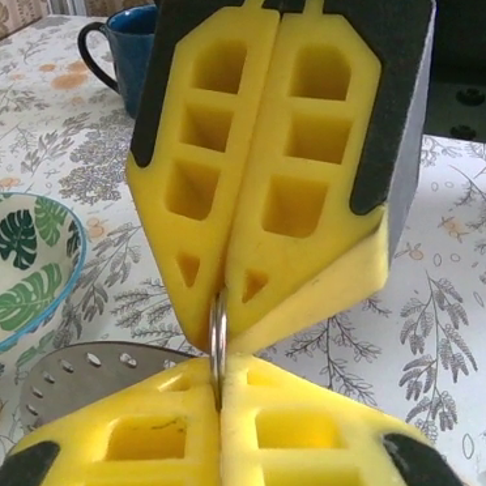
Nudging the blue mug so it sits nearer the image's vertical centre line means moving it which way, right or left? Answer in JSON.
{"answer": "right"}
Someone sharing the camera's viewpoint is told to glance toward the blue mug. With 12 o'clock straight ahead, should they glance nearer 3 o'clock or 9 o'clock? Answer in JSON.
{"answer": "9 o'clock"}
